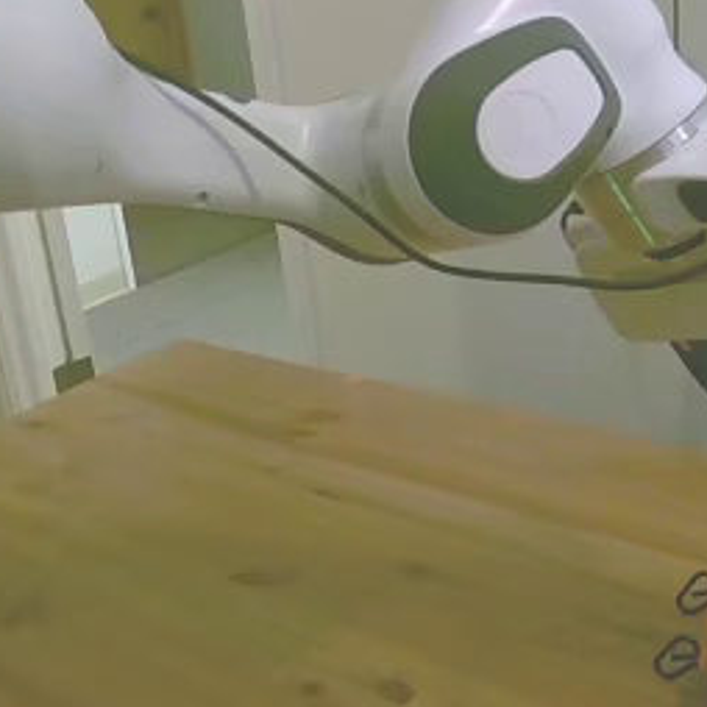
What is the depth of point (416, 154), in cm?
47.7
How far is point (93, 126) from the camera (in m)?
0.436
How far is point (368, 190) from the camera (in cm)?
52.4
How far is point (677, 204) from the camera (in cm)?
52.2
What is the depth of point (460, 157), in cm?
47.1
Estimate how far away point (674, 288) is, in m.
0.594
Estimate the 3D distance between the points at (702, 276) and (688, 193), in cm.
7.6
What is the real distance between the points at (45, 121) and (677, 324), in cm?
37.4
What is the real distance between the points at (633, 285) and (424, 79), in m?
0.214
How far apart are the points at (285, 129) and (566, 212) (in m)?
0.185
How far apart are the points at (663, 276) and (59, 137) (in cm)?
34.3
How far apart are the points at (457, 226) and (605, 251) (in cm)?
16.5
